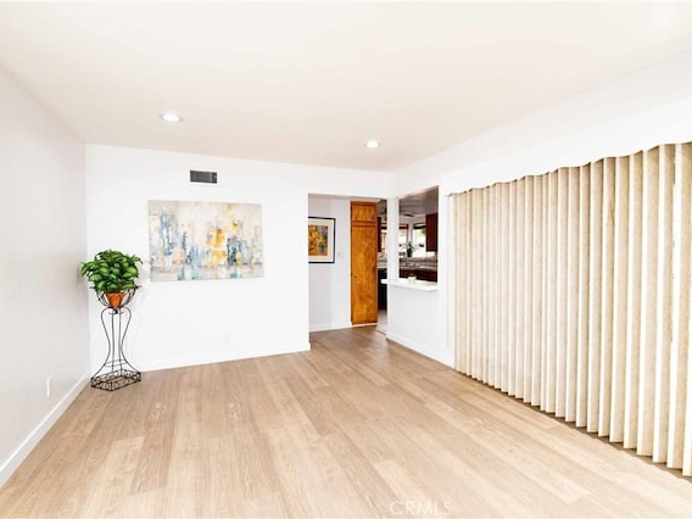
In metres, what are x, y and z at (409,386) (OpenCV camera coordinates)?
(0.62, 1.22, 3.34)

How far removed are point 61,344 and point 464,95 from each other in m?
3.78

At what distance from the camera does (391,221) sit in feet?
16.9

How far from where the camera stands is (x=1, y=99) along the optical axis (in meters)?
2.18

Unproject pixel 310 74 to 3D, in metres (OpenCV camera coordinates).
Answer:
(-0.22, -1.17, 2.23)

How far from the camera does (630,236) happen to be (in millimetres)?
2176

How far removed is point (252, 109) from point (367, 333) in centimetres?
385

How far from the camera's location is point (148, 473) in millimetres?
2104

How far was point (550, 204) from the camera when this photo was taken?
2710 mm

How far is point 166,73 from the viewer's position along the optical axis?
2.24 metres

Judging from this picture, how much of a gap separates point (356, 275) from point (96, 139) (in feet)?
13.2

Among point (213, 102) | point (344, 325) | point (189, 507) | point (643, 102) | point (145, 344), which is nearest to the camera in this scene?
point (189, 507)

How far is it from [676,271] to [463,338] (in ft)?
6.56

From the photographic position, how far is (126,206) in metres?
3.85

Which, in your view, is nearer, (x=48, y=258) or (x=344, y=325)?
(x=48, y=258)

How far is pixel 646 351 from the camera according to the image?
82.9 inches

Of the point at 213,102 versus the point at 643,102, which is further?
the point at 213,102

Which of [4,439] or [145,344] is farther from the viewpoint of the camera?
[145,344]

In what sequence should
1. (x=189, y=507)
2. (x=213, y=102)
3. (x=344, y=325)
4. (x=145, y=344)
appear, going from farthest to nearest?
(x=344, y=325), (x=145, y=344), (x=213, y=102), (x=189, y=507)

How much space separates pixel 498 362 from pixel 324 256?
11.2ft

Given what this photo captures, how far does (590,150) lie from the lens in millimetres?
2339

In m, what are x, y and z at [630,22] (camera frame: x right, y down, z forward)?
(1.43, -1.19, 1.71)

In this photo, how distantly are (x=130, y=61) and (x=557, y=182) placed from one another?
119 inches
